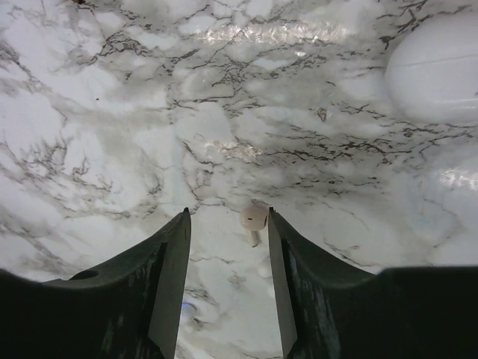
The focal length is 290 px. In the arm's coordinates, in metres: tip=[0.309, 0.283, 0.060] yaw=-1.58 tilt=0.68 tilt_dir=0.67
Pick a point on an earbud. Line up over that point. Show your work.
Earbud: at (252, 217)
Where the gripper would land: (262, 189)
Error right in the picture: about -0.006 m
Error up in the picture: about -0.019 m
Picture right, in the arm's axes = (cos(yaw), sin(yaw)) = (cos(-1.58), sin(-1.58)) = (-0.009, -1.000)
Picture up, in the arm's axes = (-sin(yaw), cos(yaw)) = (1.000, -0.009)
Move = error right * picture right + error up * picture up = -0.006 * (-0.009, -1.000) + (-0.019) * (1.000, -0.009) = (-0.019, 0.006) m
Target = tip + move = (0.309, 0.283) + (-0.019, 0.006) = (0.290, 0.289) m
Distance to move = sqrt((-0.019)^2 + 0.006^2) = 0.01992 m
Lined up to begin with (within 0.02 m)? 0.01992 < 0.02, so yes
